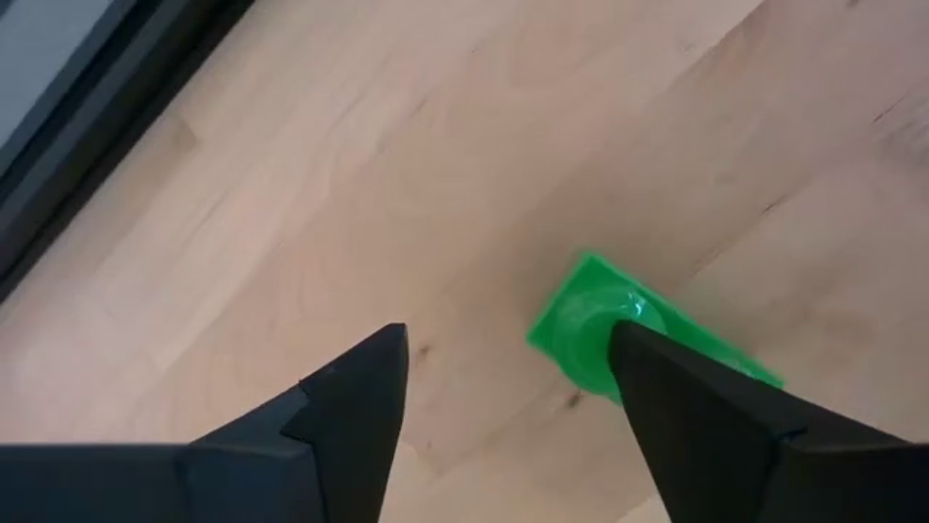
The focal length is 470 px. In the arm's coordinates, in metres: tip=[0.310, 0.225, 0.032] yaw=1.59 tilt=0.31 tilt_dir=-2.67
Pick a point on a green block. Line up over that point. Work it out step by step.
Green block: pixel (581, 329)
Going straight down, the gripper lands at: (518, 322)
Gap right in the picture ~ 0.016 m
Gap up in the picture ~ 0.004 m
Picture right, in the arm's axes = (cos(yaw), sin(yaw)) = (cos(1.59), sin(1.59)) = (-0.019, 1.000)
Picture up, in the arm's axes = (-sin(yaw), cos(yaw)) = (-1.000, -0.019)
Move = gap right * picture right + gap up * picture up = 0.016 * (-0.019, 1.000) + 0.004 * (-1.000, -0.019) = (-0.004, 0.016) m
Goal = tip + move = (0.310, 0.225) + (-0.004, 0.016) = (0.306, 0.241) m
Length of the move = sqrt((-0.004)**2 + 0.016**2) = 0.016 m
Lined up before the move (within 0.02 m)? 0.016 < 0.02, so yes
